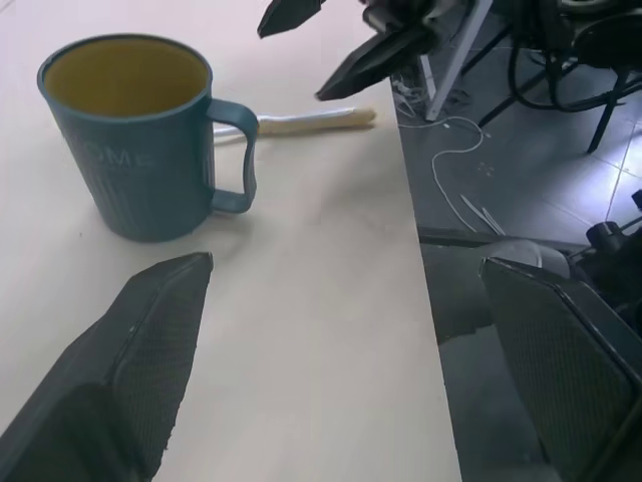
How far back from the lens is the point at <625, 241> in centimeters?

40.1 centimeters

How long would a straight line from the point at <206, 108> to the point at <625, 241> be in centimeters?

42.8 centimeters

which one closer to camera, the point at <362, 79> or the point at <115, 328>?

the point at <115, 328>

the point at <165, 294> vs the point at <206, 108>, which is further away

the point at <206, 108>

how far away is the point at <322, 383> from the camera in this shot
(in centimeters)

21.3 centimeters

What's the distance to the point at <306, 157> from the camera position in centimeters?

31.9 centimeters

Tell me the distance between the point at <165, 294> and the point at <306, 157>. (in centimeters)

25.9 centimeters

